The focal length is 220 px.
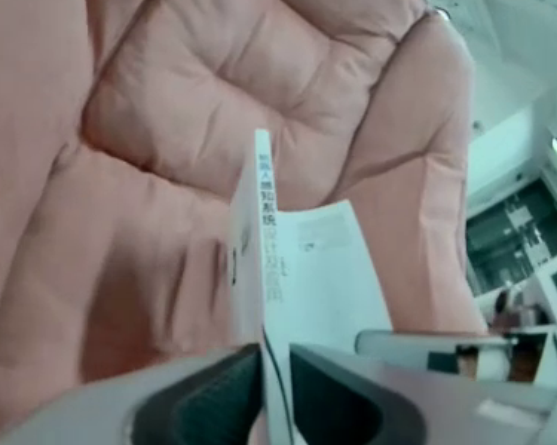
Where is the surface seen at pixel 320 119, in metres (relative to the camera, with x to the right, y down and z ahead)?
(0.060, -0.148, 0.307)

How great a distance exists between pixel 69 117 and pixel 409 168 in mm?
403

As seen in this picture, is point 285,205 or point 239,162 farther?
point 285,205

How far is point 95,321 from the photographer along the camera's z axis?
0.128 metres

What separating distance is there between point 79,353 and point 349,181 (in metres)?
0.389

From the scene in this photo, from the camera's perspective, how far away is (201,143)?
0.243 m

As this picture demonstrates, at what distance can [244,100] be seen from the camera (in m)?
0.259

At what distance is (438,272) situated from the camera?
0.248 metres

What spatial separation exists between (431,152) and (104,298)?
0.432 meters

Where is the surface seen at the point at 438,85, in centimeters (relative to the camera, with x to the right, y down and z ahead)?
(25.4, -21.9, 28.8)

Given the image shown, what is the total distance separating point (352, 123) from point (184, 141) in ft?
0.802

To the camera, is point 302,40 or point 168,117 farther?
point 302,40

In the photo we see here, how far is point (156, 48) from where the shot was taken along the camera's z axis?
175mm

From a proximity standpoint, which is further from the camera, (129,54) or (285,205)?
(285,205)

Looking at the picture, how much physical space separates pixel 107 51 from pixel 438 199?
429 mm

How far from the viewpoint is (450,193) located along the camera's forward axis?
0.295m

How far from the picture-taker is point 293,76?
267 mm

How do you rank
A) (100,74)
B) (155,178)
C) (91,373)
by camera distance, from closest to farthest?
(91,373), (100,74), (155,178)

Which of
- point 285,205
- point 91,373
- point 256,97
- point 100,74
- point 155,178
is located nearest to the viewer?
point 91,373

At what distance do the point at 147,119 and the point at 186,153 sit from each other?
56mm

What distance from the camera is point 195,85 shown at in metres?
0.216

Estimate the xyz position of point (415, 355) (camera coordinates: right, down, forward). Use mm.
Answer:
(83, 78, 111)

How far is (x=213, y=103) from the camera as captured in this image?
9.28 inches
